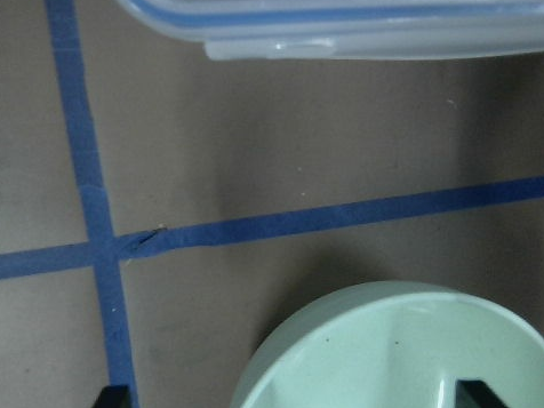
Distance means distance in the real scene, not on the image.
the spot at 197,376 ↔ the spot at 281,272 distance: 58 mm
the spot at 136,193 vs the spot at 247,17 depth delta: 80 mm
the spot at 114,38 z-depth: 190 mm
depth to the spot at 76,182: 198 mm
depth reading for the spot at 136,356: 218 mm
